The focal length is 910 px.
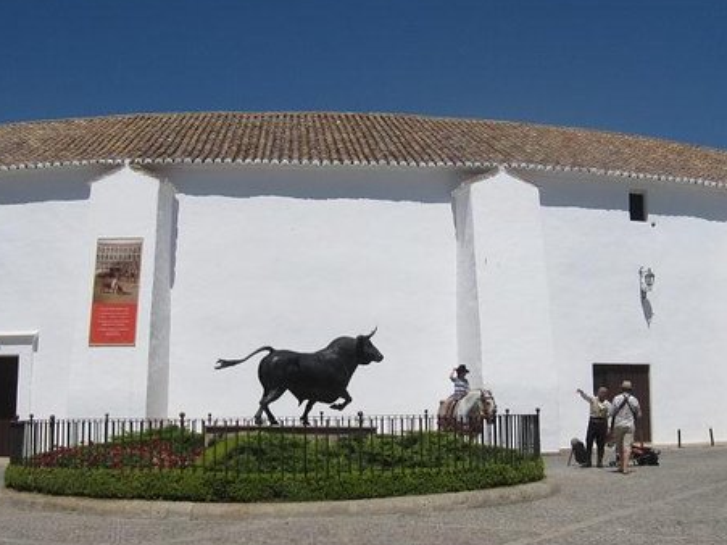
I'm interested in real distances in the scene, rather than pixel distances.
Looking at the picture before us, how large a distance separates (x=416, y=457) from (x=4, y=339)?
11536 mm

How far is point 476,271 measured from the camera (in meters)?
18.6

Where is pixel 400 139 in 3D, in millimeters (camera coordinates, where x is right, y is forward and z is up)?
(854, 21141, 3077)

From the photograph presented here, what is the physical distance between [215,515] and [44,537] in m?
1.74

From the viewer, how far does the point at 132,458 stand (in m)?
10.3

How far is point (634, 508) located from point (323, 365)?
4627 mm

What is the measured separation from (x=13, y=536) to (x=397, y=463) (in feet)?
13.8

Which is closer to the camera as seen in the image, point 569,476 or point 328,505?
point 328,505

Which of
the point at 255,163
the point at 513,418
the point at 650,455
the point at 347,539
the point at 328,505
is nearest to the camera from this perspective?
the point at 347,539

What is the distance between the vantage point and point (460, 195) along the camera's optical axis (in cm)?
1950

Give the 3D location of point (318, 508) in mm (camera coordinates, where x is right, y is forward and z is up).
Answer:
(-467, 9363, -2442)

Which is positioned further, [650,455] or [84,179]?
[84,179]

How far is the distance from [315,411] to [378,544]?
10410 millimetres

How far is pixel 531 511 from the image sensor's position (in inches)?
379

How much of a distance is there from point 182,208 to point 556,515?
39.3 feet

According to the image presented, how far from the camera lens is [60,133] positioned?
21.8m

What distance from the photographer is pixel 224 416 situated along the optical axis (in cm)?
1822

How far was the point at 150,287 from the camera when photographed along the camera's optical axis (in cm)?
1779

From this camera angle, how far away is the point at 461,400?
1546 cm

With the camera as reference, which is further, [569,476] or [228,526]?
[569,476]

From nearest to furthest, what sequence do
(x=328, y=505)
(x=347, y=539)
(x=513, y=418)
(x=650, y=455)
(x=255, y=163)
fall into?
(x=347, y=539), (x=328, y=505), (x=513, y=418), (x=650, y=455), (x=255, y=163)

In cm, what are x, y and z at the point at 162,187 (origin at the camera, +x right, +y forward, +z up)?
(-412, 1849, 173)

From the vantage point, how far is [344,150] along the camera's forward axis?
1971 centimetres
